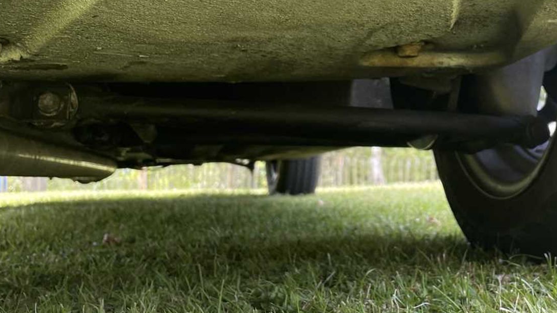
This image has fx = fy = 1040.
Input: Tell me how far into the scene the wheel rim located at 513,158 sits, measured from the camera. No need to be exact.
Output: 178cm
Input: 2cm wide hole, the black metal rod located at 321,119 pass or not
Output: no
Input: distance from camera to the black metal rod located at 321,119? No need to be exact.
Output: 148cm
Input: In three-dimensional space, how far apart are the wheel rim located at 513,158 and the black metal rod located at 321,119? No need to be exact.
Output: 44cm
